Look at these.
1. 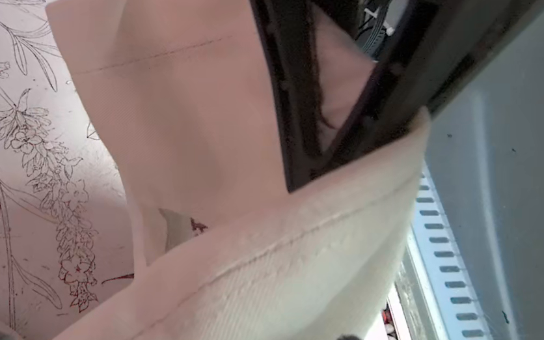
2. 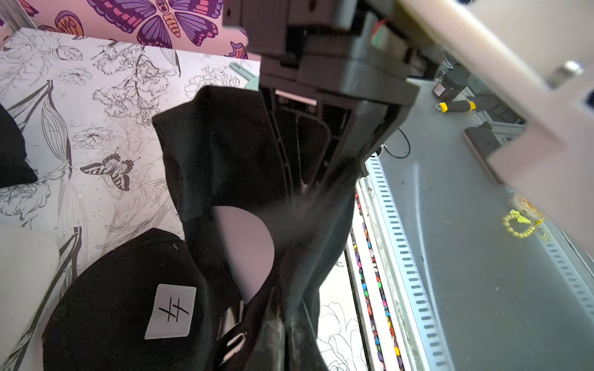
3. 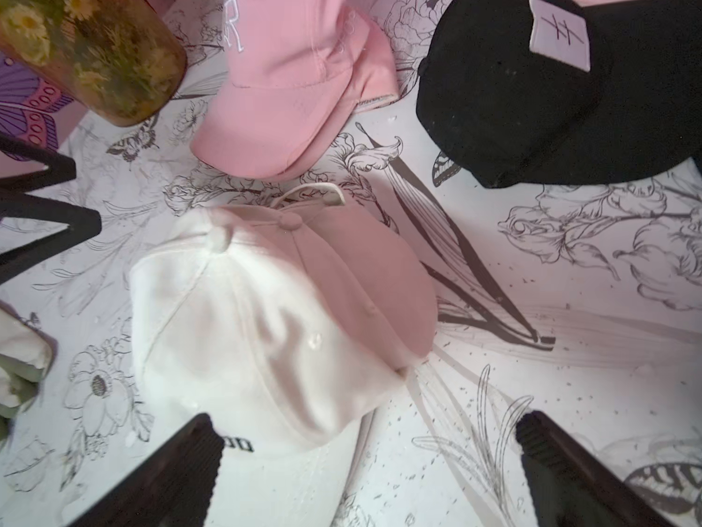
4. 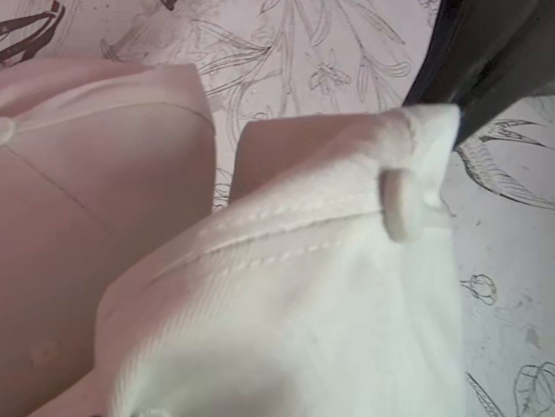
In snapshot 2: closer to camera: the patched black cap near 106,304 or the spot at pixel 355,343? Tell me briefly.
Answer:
The patched black cap near 106,304 is nearer the lens.
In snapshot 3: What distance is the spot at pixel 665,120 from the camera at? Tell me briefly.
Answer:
About 20.7 cm.
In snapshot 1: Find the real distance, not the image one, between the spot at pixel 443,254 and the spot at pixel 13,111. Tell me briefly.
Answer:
It comes to 36.8 cm.
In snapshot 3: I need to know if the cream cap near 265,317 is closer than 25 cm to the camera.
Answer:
Yes.
